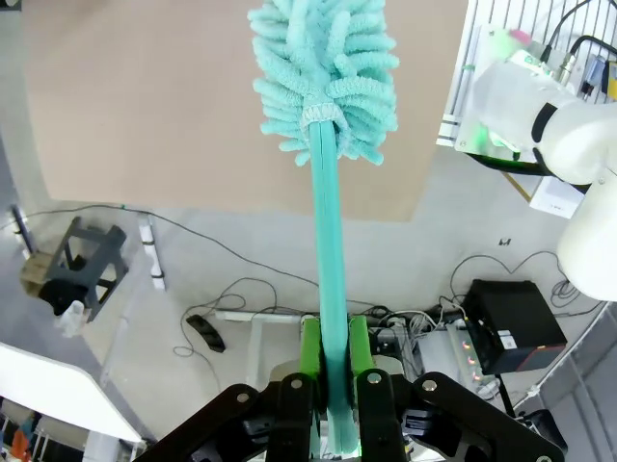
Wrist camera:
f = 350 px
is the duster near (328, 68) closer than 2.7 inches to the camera No.
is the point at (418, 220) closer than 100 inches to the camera Yes.
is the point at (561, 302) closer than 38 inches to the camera No.
